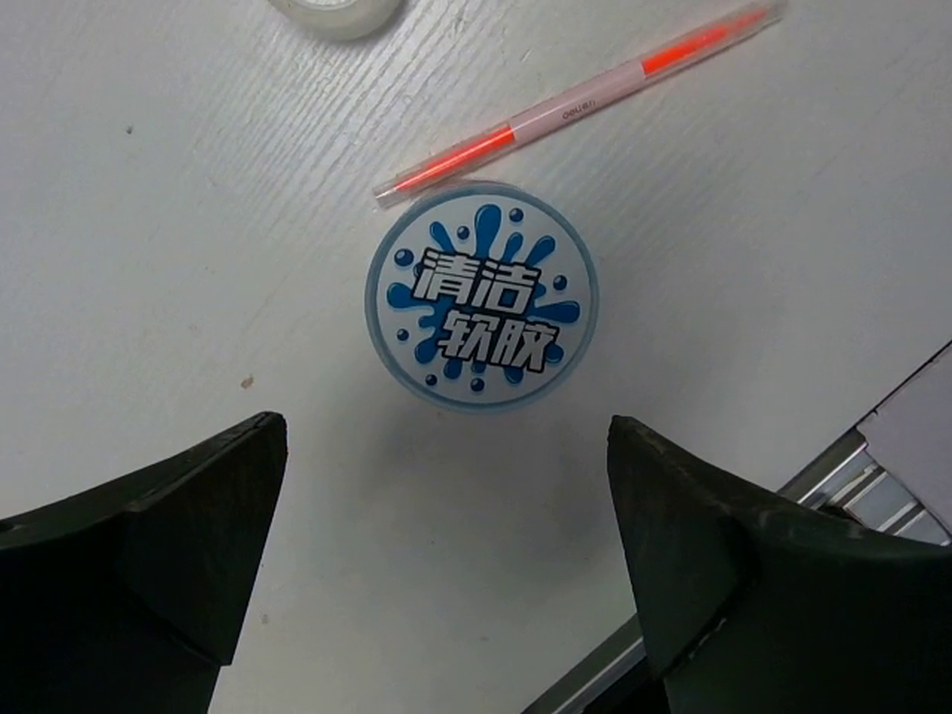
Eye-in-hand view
Q1. How far do I need to slide sideways to line up with the pink pen? Tell me briefly.
A1. Should be 33 mm right.

Q2. How far does the arm still need to advance before the fingertips are even with the pink pen? Tell me briefly.
A2. 115 mm from the fingertips.

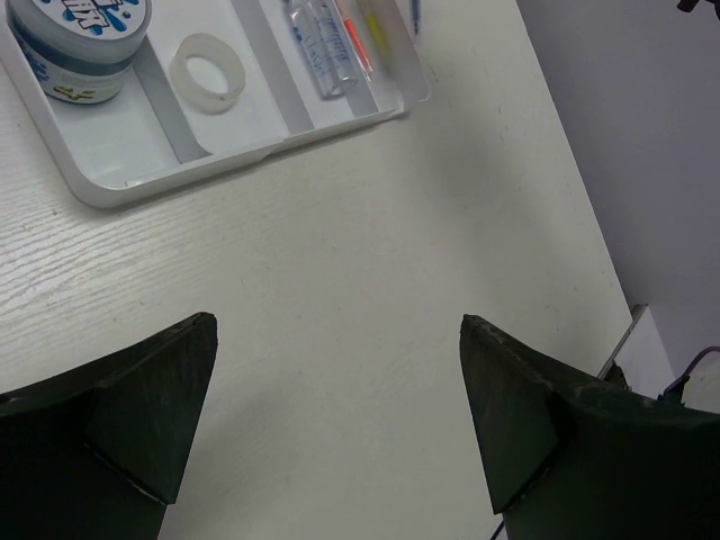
Q3. How far do I need to slide sideways to line up with the bottle seen at 316,28? Tell me briefly.
A3. Should be 28 mm left.

Q4. How far does the arm still need to advance before the fingertips are even with the tray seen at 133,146? Tell me briefly.
A4. 170 mm from the fingertips.

